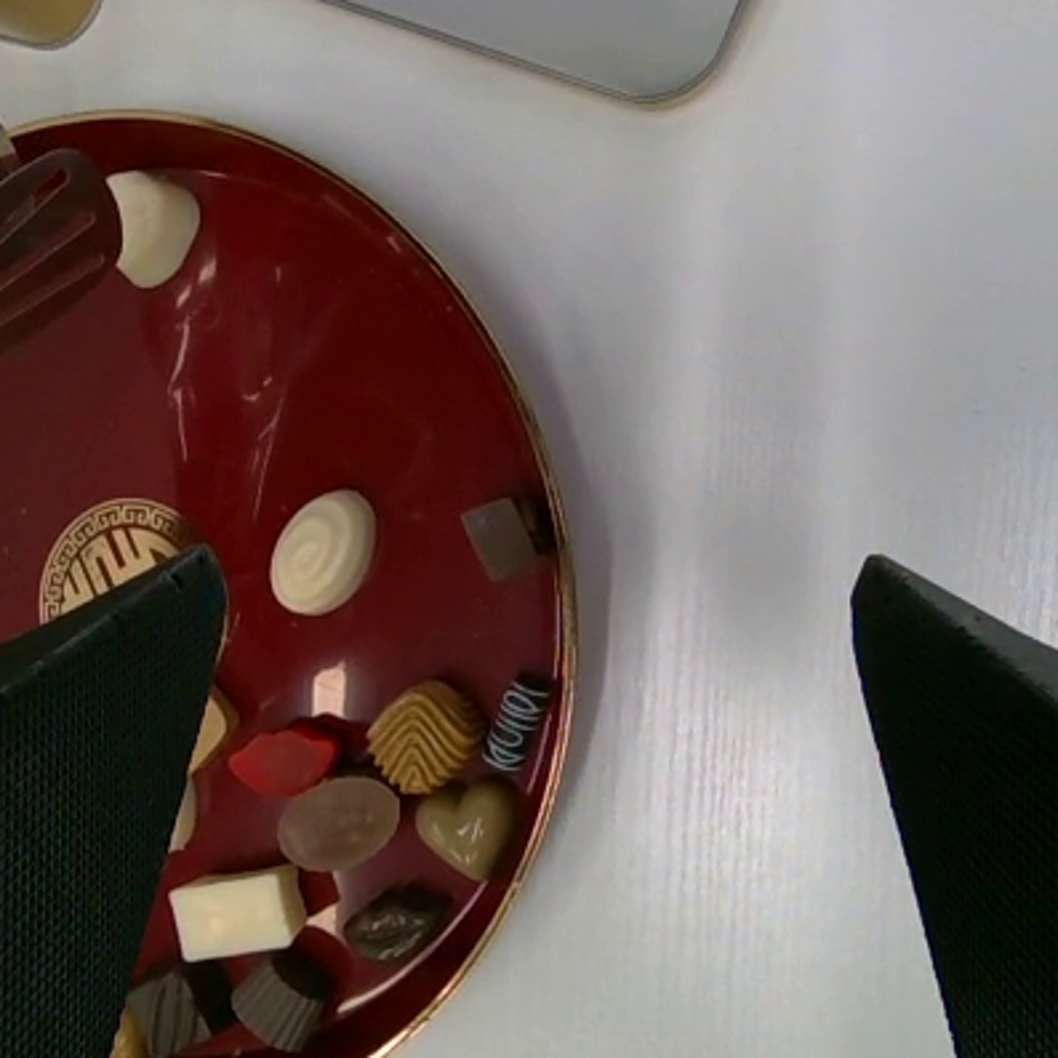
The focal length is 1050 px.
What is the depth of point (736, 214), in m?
0.29
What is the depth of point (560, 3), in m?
0.30
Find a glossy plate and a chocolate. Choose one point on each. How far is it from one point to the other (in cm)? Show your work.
Glossy plate: pixel (310, 361), depth: about 31.4 cm
Chocolate: pixel (403, 920), depth: about 29.2 cm
Difference in the image plane: about 16.2 cm
Depth difference = 31.4 - 29.2 = 2.2 cm
Distance = sqrt(difference in the image plane^2 + depth difference^2) = sqrt(16.2^2 + 2.2^2) = 16.3 cm
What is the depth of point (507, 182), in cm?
30.3
